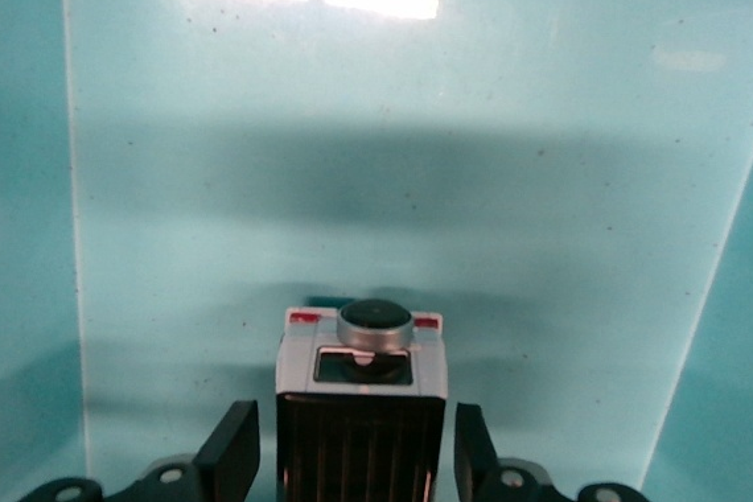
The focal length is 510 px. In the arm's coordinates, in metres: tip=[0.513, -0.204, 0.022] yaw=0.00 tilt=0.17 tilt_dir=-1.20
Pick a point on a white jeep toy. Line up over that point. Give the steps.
White jeep toy: pixel (361, 414)
Going straight down, the gripper lands at: (359, 429)
Gap right in the image ~ 0.001 m
Gap up in the image ~ 0.025 m
Image right, in the arm's axes = (cos(yaw), sin(yaw)) = (cos(0.00), sin(0.00)) = (1.000, 0.000)
Image up, in the arm's axes = (-sin(yaw), cos(yaw)) = (0.000, 1.000)
Move = gap right * image right + gap up * image up = 0.001 * (1.000, 0.000) + 0.025 * (0.000, 1.000) = (0.001, 0.025) m
Goal = tip + move = (0.513, -0.204) + (0.001, 0.025) = (0.514, -0.179) m
Length of the move = sqrt(0.001**2 + 0.025**2) = 0.025 m
Lined up before the move (within 0.02 m)? 0.025 >= 0.02, so no
